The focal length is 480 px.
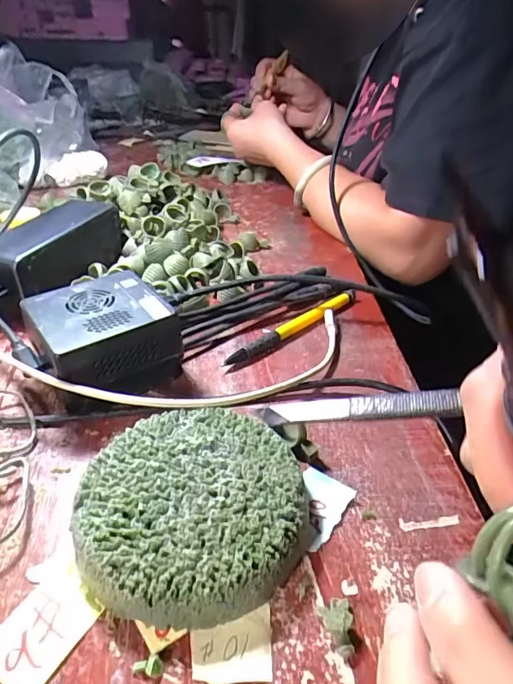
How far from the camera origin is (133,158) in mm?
759

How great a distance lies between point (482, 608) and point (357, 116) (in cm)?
55.4

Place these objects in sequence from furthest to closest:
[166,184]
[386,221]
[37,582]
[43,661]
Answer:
1. [166,184]
2. [386,221]
3. [37,582]
4. [43,661]

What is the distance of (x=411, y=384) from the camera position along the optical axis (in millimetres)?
313

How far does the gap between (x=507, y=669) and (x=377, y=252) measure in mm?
399

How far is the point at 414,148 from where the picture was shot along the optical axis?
0.41 meters

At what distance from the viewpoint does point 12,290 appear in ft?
1.15

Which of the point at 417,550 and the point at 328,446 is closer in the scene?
the point at 417,550

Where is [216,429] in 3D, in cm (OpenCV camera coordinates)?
(-2.0, 4.5, 24.4)

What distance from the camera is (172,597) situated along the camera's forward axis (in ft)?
0.59

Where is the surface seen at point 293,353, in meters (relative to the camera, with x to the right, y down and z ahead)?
(0.027, 0.008, 0.339)

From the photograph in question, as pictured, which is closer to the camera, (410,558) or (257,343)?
(410,558)

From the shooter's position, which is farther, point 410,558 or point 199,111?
point 199,111

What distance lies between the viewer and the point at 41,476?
0.25 m

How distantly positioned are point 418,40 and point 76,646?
0.49 meters

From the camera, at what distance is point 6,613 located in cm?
19.3

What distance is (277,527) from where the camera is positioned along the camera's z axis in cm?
20.2

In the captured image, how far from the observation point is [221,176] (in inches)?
25.99

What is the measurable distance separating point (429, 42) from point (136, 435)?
1.303 ft

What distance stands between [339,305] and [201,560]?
0.811 feet

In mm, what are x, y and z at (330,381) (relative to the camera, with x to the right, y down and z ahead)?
(46, 25, 301)

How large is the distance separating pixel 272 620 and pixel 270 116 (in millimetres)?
530

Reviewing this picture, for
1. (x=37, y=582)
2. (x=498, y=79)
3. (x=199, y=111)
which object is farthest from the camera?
(x=199, y=111)
